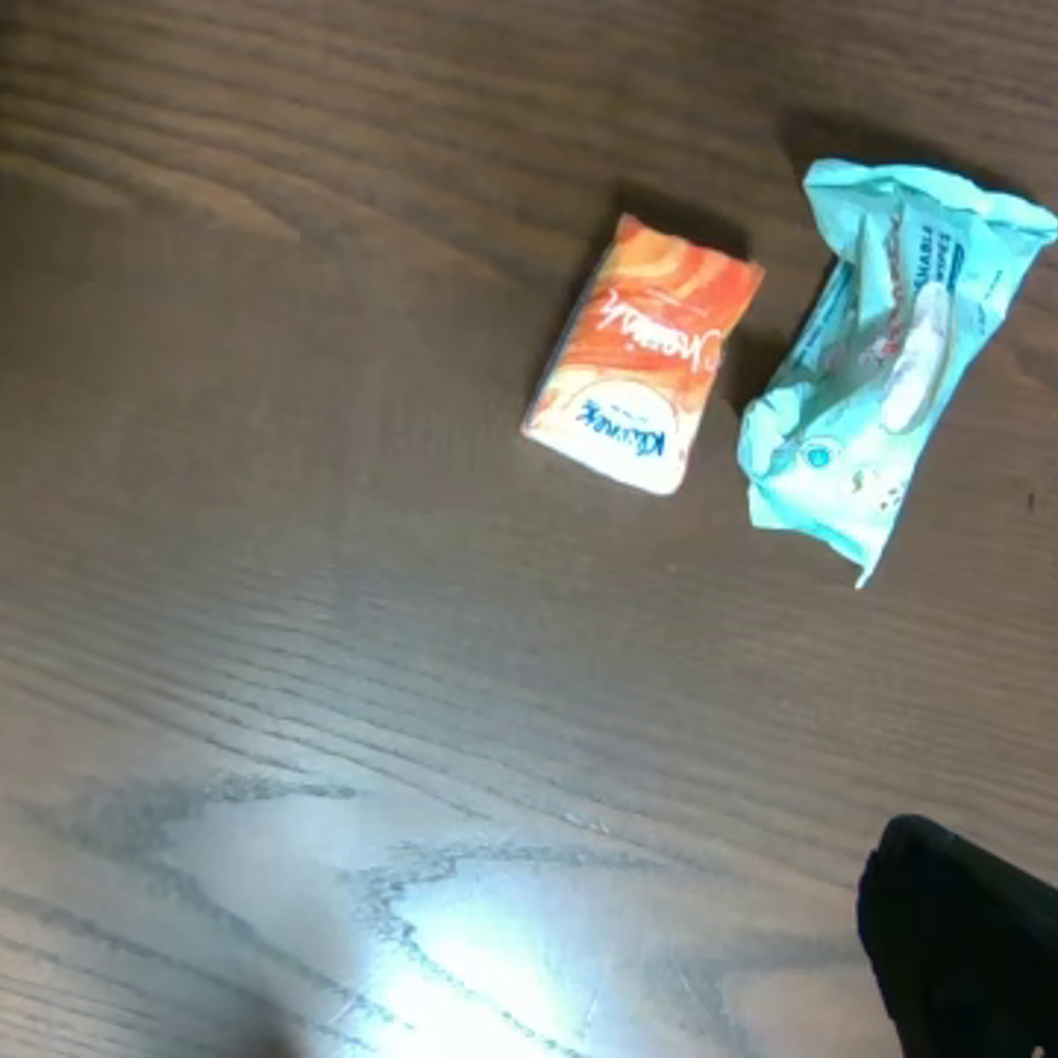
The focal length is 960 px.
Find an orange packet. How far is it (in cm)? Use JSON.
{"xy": [618, 407], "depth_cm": 28.6}
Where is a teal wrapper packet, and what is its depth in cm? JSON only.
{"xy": [938, 245], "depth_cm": 27.0}
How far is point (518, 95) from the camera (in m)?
0.321
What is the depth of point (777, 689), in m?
0.316
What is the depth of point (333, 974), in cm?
33.2
